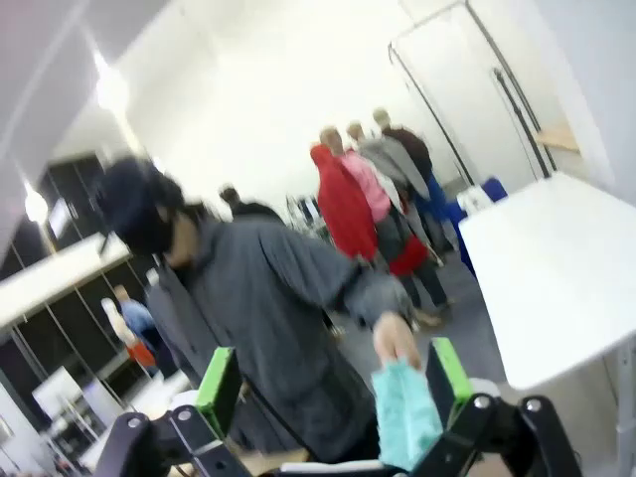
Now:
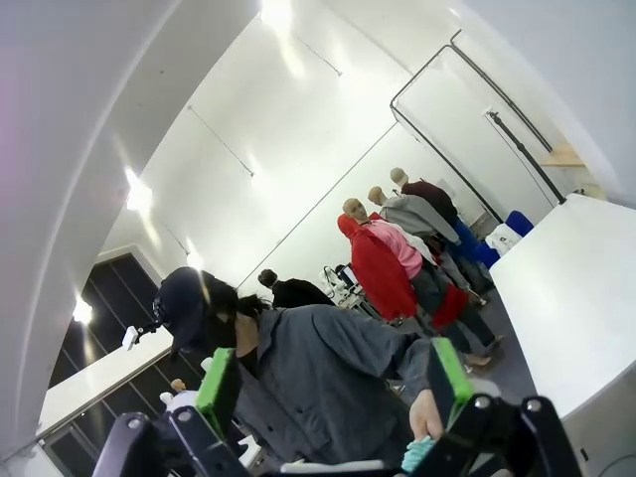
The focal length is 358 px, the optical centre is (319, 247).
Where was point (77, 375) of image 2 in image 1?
[21, 273]
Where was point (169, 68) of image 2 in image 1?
out of view
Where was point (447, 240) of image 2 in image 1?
[416, 193]
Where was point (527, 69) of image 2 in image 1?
[544, 37]
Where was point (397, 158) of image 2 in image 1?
[383, 99]
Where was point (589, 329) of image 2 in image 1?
[563, 302]
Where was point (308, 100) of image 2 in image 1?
[304, 27]
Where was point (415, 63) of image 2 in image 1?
[419, 11]
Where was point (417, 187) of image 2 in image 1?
[398, 133]
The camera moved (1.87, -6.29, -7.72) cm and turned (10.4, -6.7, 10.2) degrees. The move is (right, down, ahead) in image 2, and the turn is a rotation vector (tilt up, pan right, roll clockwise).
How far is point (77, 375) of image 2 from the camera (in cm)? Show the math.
Same point in image 1: (21, 273)
Lens distortion: too large to triangulate
Depth ≈ 502.4 cm
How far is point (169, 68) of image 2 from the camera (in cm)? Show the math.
Same point in image 1: out of view, so can't triangulate
Depth ≈ 144.4 cm
